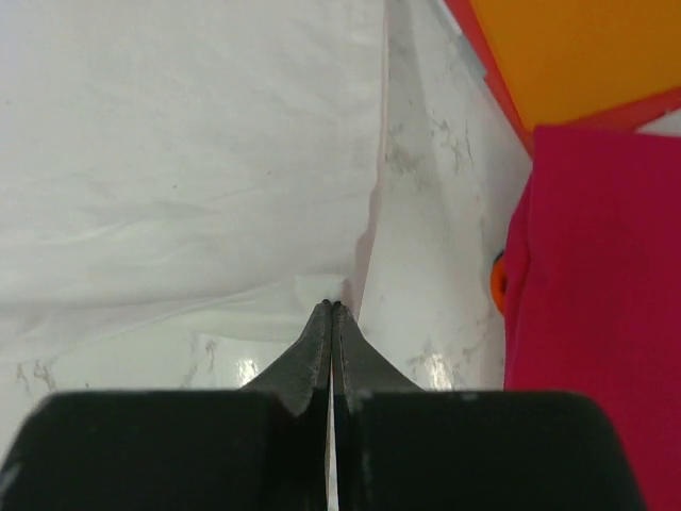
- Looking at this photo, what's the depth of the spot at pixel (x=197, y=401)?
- roughly 3.4 centimetres
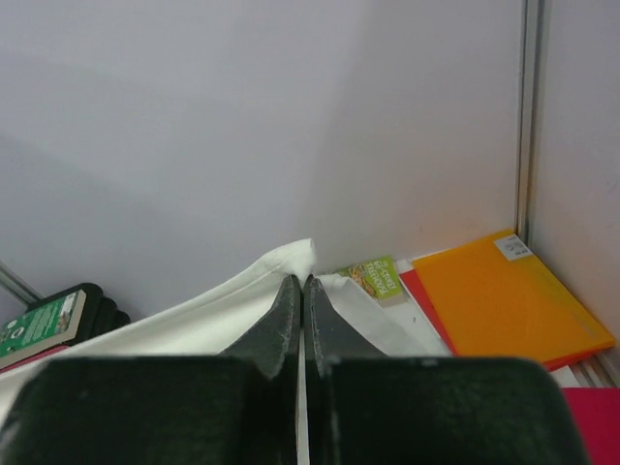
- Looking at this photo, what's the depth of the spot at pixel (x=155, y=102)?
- roughly 66.5 centimetres
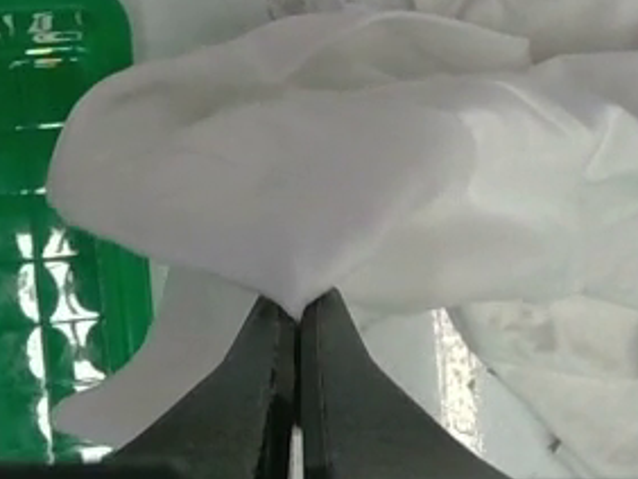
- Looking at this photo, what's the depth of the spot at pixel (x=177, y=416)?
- roughly 9.2 centimetres
